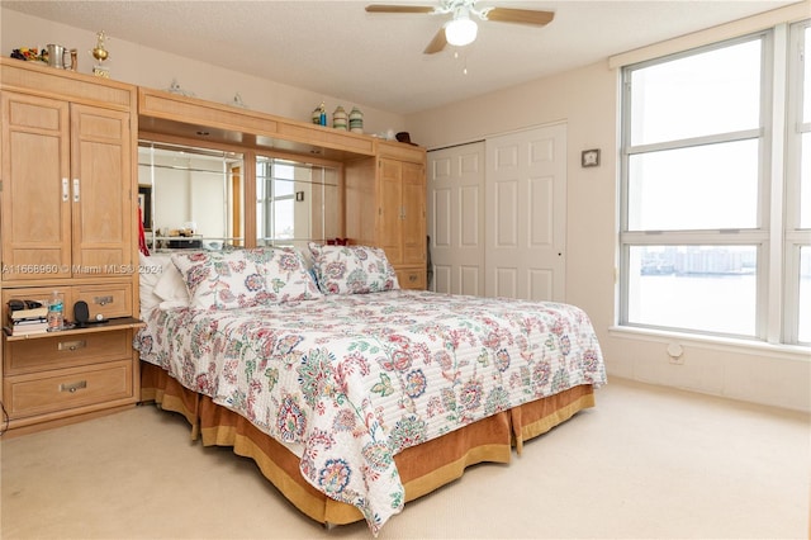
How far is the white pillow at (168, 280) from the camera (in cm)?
307.0
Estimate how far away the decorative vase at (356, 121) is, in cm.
441.0
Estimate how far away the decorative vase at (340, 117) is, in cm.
424.2
